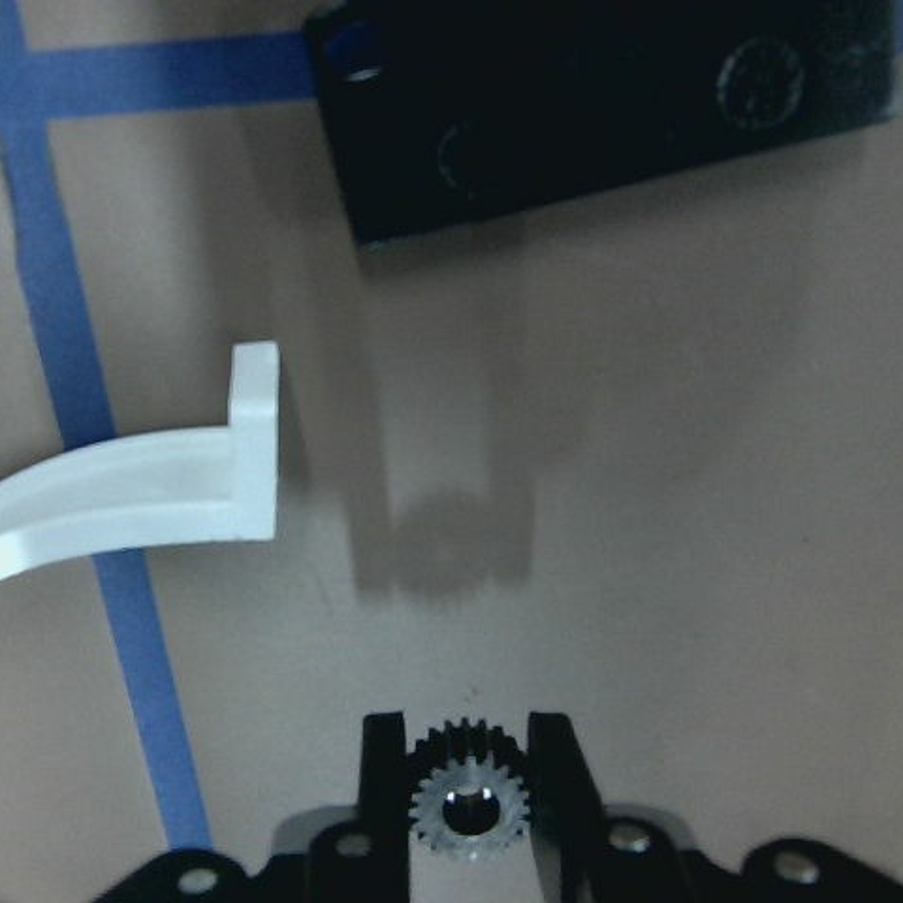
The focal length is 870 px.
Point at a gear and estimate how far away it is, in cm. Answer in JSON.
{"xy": [471, 809], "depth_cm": 15.0}
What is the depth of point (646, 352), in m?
0.161
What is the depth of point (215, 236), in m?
0.145
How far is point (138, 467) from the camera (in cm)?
15.0
